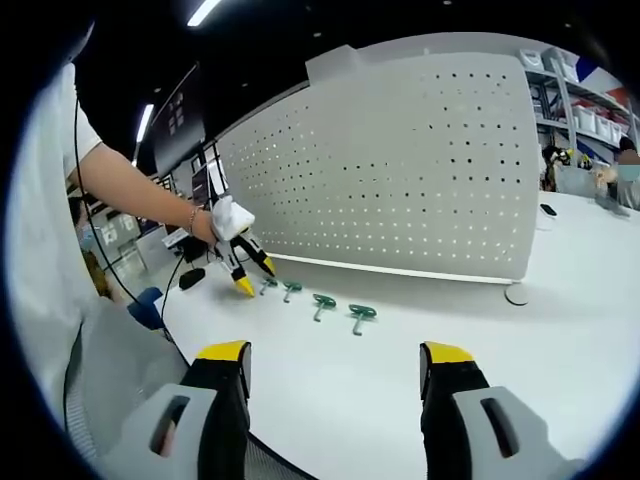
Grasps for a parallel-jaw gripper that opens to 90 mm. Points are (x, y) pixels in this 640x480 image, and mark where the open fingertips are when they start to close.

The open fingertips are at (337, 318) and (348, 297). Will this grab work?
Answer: No

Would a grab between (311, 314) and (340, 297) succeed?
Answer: Yes

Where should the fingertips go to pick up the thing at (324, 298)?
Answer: [[315, 317], [333, 294]]

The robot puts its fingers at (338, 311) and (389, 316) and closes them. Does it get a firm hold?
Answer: Yes

